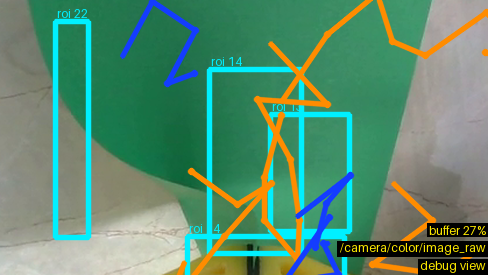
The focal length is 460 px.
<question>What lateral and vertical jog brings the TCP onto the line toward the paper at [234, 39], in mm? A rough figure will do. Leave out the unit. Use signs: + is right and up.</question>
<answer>(-4, 40)</answer>
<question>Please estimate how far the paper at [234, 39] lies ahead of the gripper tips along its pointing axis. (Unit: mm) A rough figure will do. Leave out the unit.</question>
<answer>27</answer>
